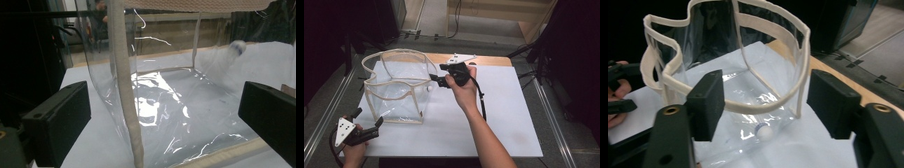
Between pixel (894, 54) and the small white ball at pixel (763, 132), the nearer to the camera turns out to be the small white ball at pixel (763, 132).
A straight line from pixel (707, 22) to the small white ball at pixel (763, 132) would be 0.267 meters long.
Comparing pixel (724, 27) and pixel (900, 55), the more distant object is pixel (900, 55).
Between pixel (825, 33) and pixel (668, 96), the one that lies farther from the camera is pixel (825, 33).
Pixel (733, 108) lies at roughly 0.096 meters from the camera.
The depth of pixel (707, 22) is 0.335 meters.
The real-world distance between pixel (825, 33) and pixel (894, 54) is approximately 0.853 meters.
The distance of pixel (900, 55) from pixel (724, 27) is about 2.125 meters.
